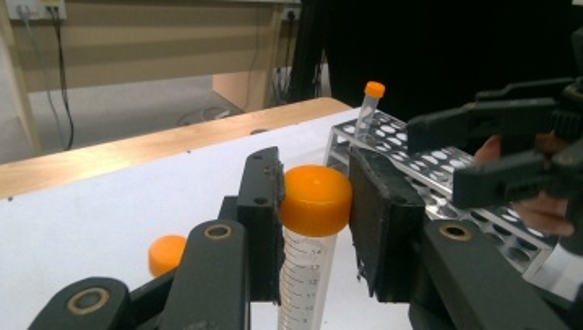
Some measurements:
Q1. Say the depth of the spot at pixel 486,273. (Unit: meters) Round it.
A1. Along the camera's viewing axis, the spot at pixel 486,273 is 0.06 meters out.

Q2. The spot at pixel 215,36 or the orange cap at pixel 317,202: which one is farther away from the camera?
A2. For the spot at pixel 215,36 versus the orange cap at pixel 317,202, the deeper object is the spot at pixel 215,36.

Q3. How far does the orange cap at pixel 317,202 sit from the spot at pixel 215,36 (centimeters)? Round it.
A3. Straight-line distance, the spot at pixel 215,36 to the orange cap at pixel 317,202: 170 centimeters.

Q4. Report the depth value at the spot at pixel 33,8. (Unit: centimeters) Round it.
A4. The camera is separated from the spot at pixel 33,8 by 118 centimeters.

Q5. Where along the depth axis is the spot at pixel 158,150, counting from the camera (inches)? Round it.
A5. The spot at pixel 158,150 lies at roughly 19 inches from the camera.

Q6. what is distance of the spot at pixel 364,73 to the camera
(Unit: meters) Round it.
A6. From the viewpoint of this photo, the spot at pixel 364,73 is 1.46 meters away.

